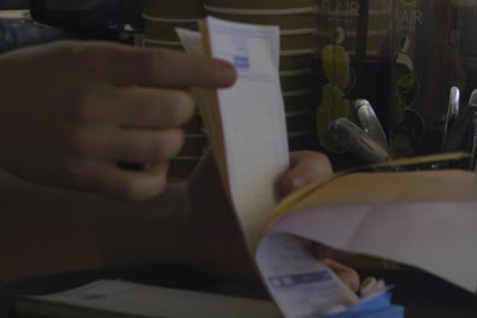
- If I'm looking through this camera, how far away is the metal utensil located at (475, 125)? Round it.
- Approximately 150 cm.
